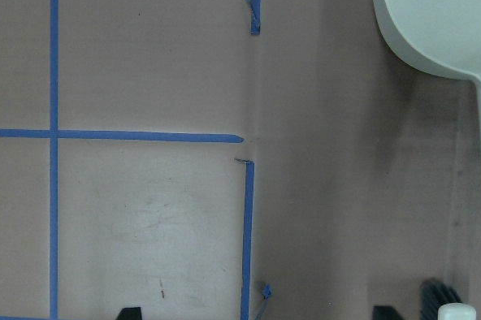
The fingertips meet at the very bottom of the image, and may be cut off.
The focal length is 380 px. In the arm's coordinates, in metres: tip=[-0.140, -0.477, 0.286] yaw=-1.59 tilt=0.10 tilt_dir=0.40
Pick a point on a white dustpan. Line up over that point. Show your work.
White dustpan: at (434, 23)
Spot straight below the gripper: (253, 221)
Error right in the image ≈ 0.210 m
Error up in the image ≈ 0.225 m
Image right, in the arm's axes = (cos(yaw), sin(yaw)) = (cos(-1.59), sin(-1.59)) = (-0.019, -1.000)
Image up, in the arm's axes = (-sin(yaw), cos(yaw)) = (1.000, -0.019)
Move = error right × image right + error up × image up = 0.210 × (-0.019, -1.000) + 0.225 × (1.000, -0.019) = (0.221, -0.214) m
Target = tip + move = (-0.140, -0.477) + (0.221, -0.214) = (0.081, -0.691) m
Length of the move = √(0.221² + (-0.214)²) = 0.308 m
Already lined up (within 0.02 m)? 0.308 ≥ 0.02, so no
